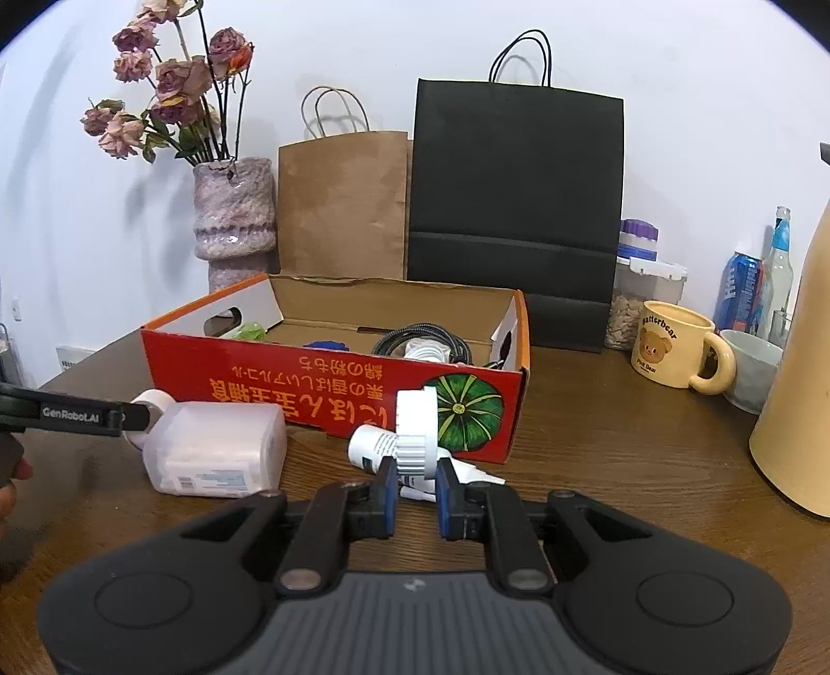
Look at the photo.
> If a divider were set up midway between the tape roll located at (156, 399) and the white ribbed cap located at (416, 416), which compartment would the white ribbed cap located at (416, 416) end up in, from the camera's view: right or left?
right
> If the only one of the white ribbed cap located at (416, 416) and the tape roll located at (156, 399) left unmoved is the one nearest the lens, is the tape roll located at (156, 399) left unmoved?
no
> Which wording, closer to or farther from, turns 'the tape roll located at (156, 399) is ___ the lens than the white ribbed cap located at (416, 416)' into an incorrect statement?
closer to
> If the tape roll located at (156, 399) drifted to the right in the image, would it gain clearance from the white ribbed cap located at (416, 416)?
no
